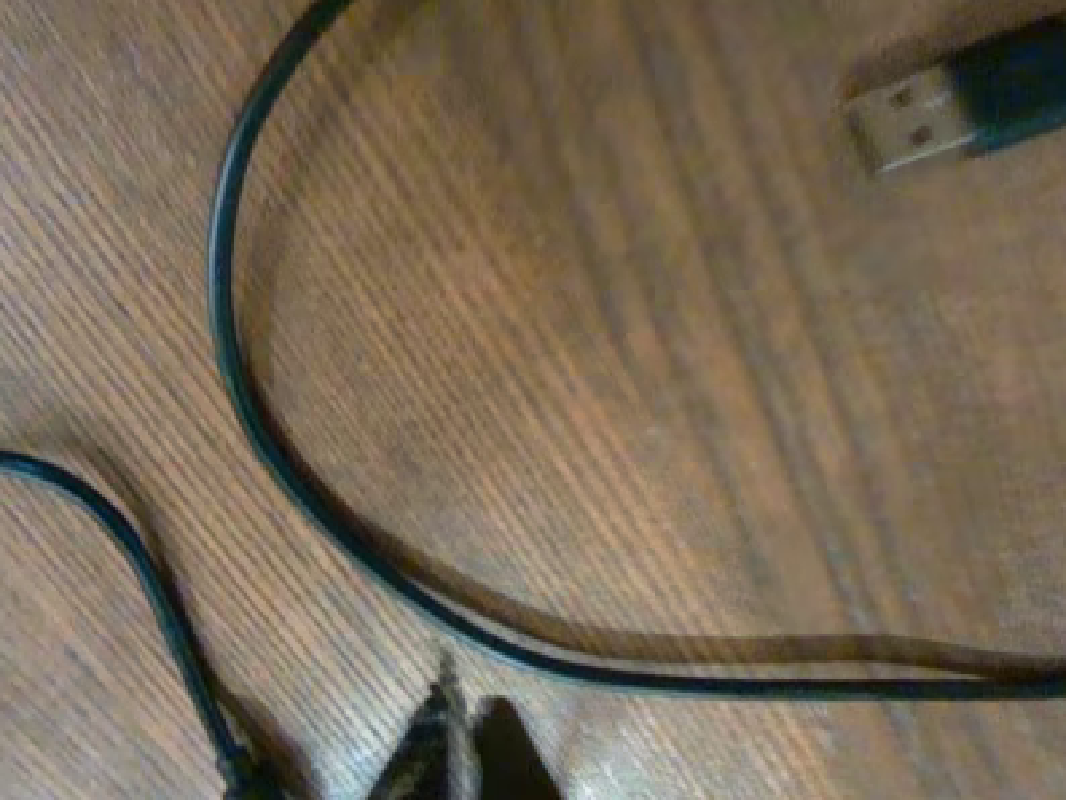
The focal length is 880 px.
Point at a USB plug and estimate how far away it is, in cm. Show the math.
Location: (1016, 84)
Edges: (977, 44), (1013, 143)
Size in the image = sqrt((1013 - 977)^2 + (143 - 44)^2) = 105 px
Actual size: about 1.5 cm
Distance = focal length * actual size / size in the image = 880 * 1.5 / 105 = 12.6 cm
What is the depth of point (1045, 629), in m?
0.149
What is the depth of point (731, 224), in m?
0.129
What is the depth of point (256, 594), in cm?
14.4
